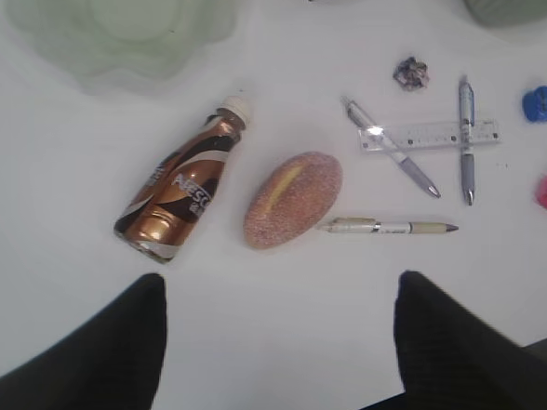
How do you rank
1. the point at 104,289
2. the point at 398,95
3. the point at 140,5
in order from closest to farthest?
1. the point at 104,289
2. the point at 140,5
3. the point at 398,95

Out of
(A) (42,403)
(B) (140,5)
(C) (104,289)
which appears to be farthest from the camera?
(B) (140,5)

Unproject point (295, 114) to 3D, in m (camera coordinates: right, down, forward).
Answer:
(0.023, -0.094, 0.474)

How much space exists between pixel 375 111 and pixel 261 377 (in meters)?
0.293

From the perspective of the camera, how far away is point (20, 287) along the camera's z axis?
0.405 m

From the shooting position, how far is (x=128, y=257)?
42.3 cm

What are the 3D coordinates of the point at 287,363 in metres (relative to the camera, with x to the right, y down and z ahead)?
(0.013, 0.147, 0.434)

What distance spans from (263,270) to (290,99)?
0.179m

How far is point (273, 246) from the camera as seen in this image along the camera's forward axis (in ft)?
1.369

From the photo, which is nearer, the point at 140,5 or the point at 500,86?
the point at 140,5

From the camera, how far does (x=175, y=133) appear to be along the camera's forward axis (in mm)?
449

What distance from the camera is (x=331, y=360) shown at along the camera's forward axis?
0.442 m

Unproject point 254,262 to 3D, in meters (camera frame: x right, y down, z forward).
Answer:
(-0.018, 0.055, 0.442)

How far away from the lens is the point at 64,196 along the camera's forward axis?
42.2 centimetres

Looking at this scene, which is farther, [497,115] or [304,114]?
[497,115]

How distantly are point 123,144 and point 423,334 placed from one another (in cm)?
39.0

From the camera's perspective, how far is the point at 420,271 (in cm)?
47.1

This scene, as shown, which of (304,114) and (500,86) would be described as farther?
(500,86)

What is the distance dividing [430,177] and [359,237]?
0.343ft

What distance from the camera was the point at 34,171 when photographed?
16.57 inches

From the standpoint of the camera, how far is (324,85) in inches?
19.08

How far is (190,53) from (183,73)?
2.3cm

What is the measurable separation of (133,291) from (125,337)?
0.016 m
